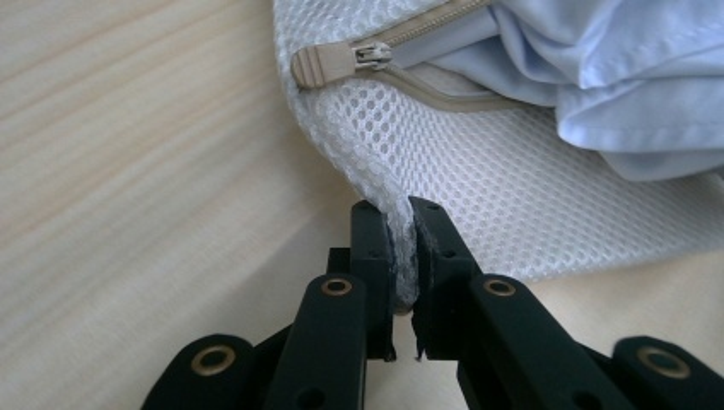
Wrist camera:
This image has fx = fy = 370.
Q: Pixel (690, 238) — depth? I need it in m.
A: Around 0.133 m
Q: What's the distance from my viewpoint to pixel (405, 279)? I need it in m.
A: Around 0.088 m
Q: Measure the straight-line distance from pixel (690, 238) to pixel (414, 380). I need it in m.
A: Around 0.114 m
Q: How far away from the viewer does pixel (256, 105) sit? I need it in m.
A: Around 0.137 m
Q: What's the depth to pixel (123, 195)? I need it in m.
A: Around 0.118 m
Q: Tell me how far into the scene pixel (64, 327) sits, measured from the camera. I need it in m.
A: Around 0.103 m
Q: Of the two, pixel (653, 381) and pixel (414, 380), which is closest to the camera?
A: Pixel (653, 381)
